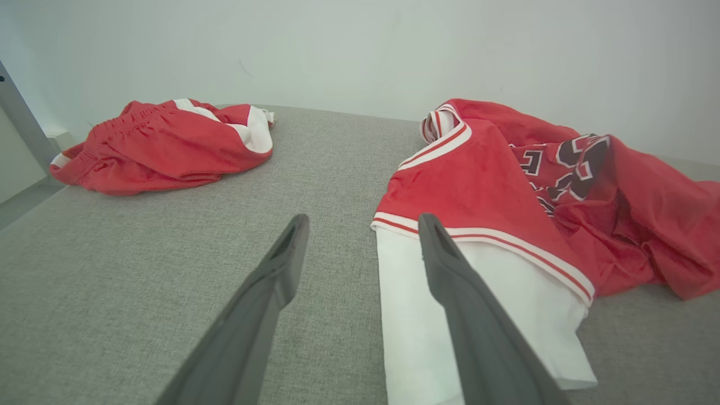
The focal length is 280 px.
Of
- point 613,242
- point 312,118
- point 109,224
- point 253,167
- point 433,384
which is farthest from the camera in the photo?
point 312,118

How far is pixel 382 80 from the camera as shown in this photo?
0.57 m

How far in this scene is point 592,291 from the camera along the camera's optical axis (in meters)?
0.17

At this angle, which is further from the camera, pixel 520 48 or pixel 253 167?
pixel 520 48

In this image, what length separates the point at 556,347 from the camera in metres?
0.15

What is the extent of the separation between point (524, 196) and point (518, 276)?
0.248 ft

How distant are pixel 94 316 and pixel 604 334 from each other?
33.3 cm

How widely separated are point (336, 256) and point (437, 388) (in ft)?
0.34

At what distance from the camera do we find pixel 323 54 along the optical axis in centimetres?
55.3

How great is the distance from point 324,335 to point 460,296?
117 millimetres

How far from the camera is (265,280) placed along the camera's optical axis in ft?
0.25

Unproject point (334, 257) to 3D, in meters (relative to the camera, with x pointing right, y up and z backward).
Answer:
(-0.018, -0.032, -0.203)

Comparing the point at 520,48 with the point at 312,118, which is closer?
the point at 312,118

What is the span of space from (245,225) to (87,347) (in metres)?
0.12

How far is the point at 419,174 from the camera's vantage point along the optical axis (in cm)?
24.8

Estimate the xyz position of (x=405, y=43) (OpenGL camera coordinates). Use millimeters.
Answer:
(92, 341, -527)

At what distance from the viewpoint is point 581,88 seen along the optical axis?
537 mm

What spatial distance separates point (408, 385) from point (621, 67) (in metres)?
0.73

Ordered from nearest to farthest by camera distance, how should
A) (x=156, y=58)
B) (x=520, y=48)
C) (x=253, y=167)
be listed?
(x=253, y=167), (x=520, y=48), (x=156, y=58)

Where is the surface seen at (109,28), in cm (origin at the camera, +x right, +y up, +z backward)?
(-54.8, 41.2, -55.4)

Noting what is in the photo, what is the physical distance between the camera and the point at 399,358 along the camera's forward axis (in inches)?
6.22

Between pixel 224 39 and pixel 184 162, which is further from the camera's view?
pixel 224 39

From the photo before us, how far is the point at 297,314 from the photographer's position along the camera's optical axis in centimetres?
17.2
